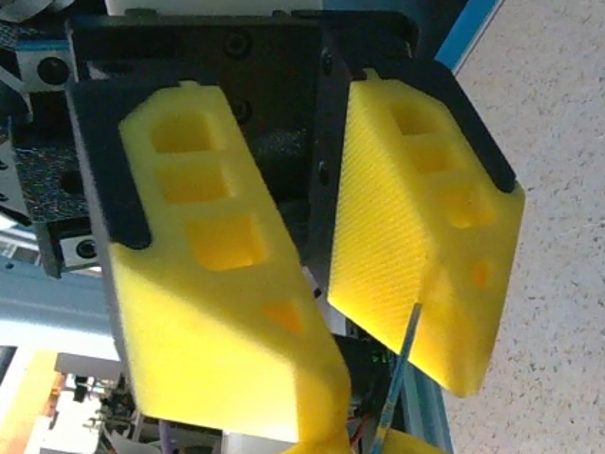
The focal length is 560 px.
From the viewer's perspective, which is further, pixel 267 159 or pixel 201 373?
pixel 267 159

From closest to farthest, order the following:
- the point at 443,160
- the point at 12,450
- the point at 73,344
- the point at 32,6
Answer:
the point at 443,160
the point at 32,6
the point at 73,344
the point at 12,450

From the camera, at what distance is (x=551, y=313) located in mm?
307

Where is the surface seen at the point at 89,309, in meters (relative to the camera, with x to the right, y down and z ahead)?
(-0.151, 0.059, 0.412)

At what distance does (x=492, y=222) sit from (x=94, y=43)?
8.4cm

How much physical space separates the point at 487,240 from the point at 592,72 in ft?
0.99

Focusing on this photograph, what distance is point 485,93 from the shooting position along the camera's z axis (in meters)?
0.46

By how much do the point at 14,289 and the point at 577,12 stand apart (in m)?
0.43

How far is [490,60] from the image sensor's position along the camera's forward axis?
1.565ft

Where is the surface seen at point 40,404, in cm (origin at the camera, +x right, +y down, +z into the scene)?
(-200.7, 137.4, 443.6)

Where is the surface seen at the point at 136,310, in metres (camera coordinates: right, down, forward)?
(-0.024, 0.012, 0.082)

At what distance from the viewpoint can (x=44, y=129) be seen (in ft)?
0.46

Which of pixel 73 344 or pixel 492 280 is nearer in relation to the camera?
pixel 492 280

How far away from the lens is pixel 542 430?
0.28 m

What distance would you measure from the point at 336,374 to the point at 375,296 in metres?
0.04

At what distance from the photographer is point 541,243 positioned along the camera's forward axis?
33.5 centimetres

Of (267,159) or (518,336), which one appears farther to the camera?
(518,336)

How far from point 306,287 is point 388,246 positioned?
31 millimetres

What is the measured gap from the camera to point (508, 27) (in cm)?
46.2

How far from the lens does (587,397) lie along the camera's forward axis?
0.862 feet

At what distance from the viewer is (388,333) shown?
113 mm

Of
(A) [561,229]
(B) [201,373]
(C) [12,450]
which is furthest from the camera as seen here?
(C) [12,450]

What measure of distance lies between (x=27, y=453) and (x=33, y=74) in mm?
4898
